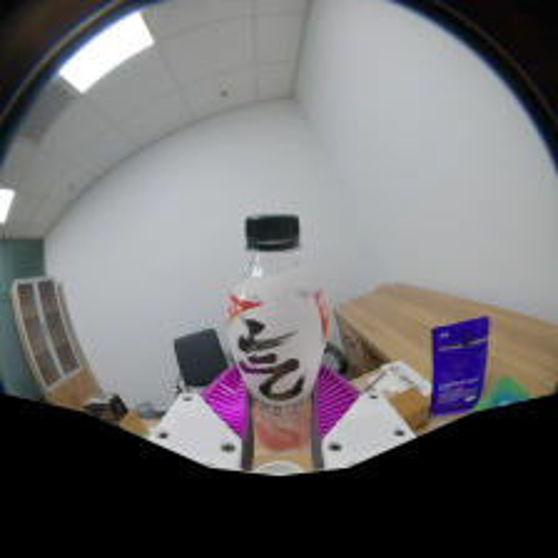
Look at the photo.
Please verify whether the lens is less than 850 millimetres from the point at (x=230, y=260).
No

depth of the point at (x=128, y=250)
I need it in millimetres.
Its depth is about 1574 millimetres.

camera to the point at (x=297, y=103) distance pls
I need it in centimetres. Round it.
Approximately 154 centimetres.

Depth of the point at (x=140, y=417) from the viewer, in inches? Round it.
Estimated at 52 inches.

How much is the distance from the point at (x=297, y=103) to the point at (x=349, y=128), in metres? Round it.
About 0.91 metres apart.

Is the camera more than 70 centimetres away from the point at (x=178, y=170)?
Yes

